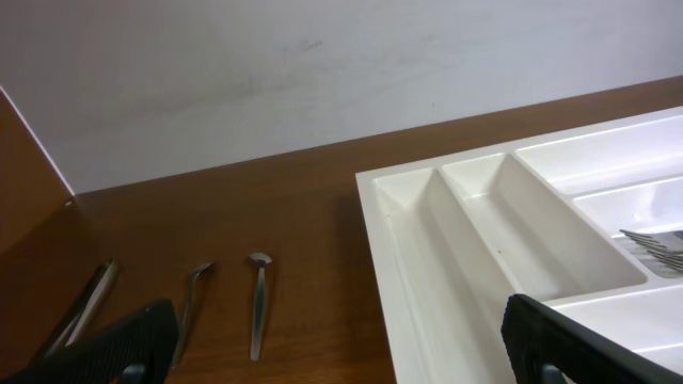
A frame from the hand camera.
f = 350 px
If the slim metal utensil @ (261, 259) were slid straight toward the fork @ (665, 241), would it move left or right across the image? right
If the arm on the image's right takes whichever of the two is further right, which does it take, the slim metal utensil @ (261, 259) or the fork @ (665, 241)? the fork
